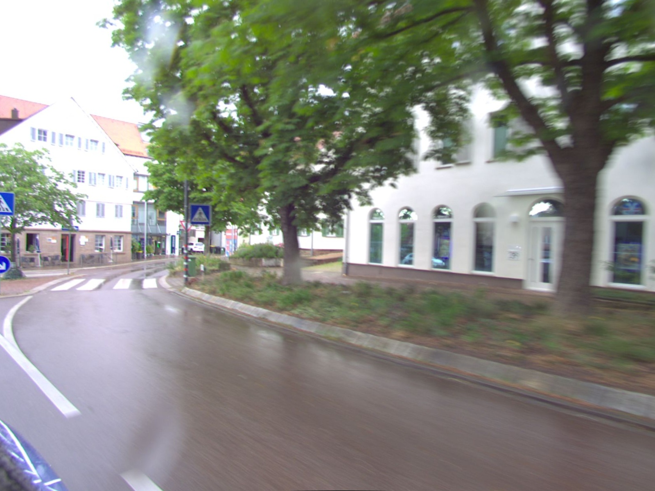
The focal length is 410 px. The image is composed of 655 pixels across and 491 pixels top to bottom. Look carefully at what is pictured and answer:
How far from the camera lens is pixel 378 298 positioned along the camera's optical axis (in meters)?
8.61

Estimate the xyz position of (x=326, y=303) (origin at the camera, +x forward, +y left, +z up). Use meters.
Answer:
(8.43, 0.00, -1.17)

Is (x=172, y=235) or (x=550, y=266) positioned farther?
(x=172, y=235)

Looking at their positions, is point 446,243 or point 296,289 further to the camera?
point 446,243

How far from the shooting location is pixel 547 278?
12.5 metres

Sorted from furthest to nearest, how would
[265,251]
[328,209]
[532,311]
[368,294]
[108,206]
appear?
[108,206] → [265,251] → [328,209] → [368,294] → [532,311]

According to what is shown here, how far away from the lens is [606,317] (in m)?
5.55

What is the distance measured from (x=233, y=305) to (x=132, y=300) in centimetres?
420

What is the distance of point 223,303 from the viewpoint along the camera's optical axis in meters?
11.1

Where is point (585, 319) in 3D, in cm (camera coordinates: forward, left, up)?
(554, -358, -100)

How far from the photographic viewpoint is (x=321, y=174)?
1182 centimetres

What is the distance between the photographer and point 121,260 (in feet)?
123

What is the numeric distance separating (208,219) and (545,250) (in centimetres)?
1194

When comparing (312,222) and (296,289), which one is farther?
(312,222)

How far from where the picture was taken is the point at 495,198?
44.6ft

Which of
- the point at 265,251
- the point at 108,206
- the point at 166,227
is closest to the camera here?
the point at 265,251

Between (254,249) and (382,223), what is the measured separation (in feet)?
47.8

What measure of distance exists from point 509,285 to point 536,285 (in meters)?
0.82

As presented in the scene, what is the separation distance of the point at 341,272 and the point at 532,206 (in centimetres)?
1078

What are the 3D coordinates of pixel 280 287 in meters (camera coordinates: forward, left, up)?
(11.73, 1.32, -1.18)

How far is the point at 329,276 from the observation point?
1992 centimetres

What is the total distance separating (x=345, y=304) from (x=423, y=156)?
12.8ft

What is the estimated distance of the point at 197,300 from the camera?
489 inches
